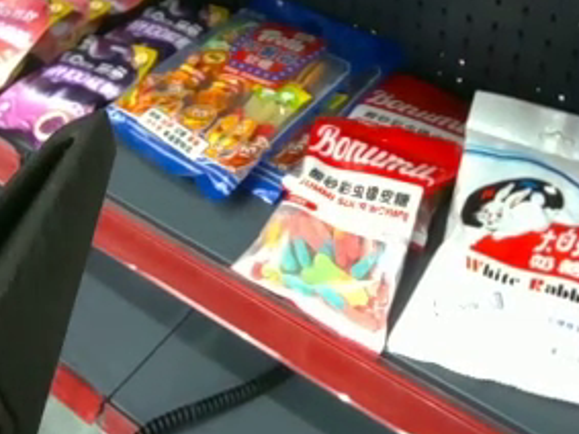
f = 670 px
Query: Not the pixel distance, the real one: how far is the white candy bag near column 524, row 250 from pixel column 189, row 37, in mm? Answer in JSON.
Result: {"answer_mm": 409}
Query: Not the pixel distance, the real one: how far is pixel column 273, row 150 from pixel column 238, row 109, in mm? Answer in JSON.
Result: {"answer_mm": 54}
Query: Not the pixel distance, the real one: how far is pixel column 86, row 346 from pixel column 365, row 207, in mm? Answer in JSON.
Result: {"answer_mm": 586}
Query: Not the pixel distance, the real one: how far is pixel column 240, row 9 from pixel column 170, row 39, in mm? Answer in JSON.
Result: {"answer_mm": 103}
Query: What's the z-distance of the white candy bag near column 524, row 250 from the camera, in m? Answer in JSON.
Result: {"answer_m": 0.462}
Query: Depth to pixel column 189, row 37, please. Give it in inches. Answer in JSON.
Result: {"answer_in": 27.2}
